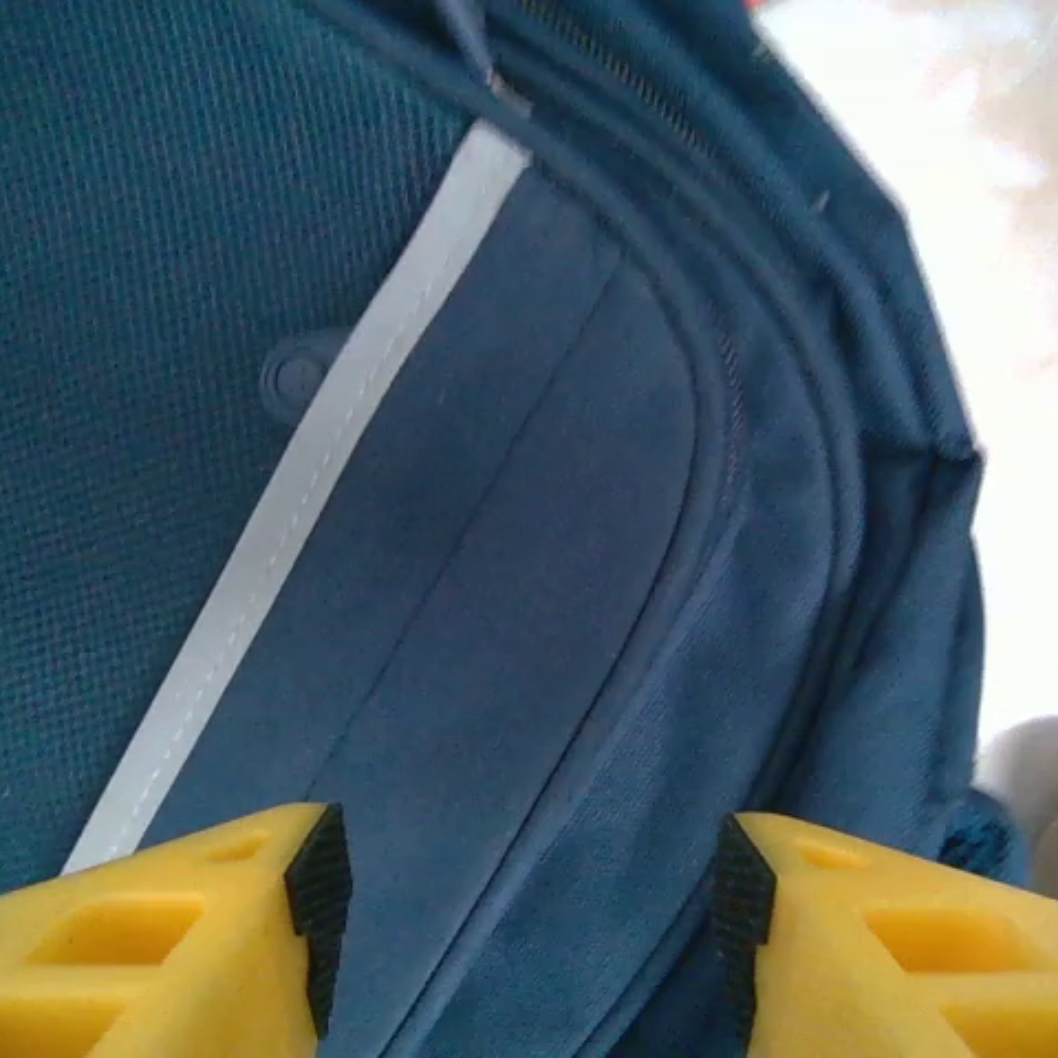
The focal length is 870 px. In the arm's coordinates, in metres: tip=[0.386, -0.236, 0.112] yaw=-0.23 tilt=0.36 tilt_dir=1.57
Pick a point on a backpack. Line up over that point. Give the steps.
Backpack: at (411, 413)
Going straight down, the gripper lands at: (554, 730)
Offset right in the picture ≈ -0.023 m
Offset up in the picture ≈ 0.048 m
Picture right, in the arm's axes = (cos(yaw), sin(yaw)) = (cos(-0.23), sin(-0.23)) = (0.974, -0.228)
Picture up, in the arm's axes = (-sin(yaw), cos(yaw)) = (0.228, 0.974)
Move = offset right · picture right + offset up · picture up = -0.023 · (0.974, -0.228) + 0.048 · (0.228, 0.974) = (-0.011, 0.052) m
Target = tip + move = (0.386, -0.236) + (-0.011, 0.052) = (0.375, -0.184) m
Length of the move = √((-0.011)² + 0.052²) = 0.053 m
Lined up before the move (within 0.02 m)? 0.053 ≥ 0.02, so no
